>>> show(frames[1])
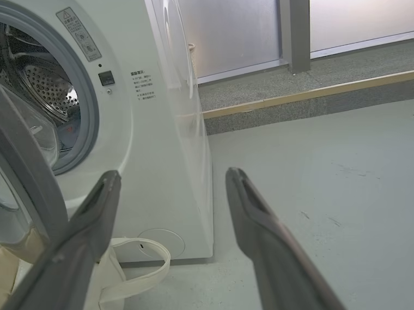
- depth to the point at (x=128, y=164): 50 centimeters
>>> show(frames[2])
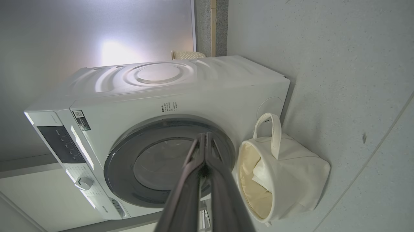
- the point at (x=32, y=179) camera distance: 133 centimeters
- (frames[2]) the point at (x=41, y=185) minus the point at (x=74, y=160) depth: 88 centimeters
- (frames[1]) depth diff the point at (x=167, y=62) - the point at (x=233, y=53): -88 centimeters
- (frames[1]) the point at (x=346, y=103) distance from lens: 116 centimeters
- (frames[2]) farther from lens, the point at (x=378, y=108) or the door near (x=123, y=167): The door near (x=123, y=167)
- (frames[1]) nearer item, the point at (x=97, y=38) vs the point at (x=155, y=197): The point at (x=97, y=38)
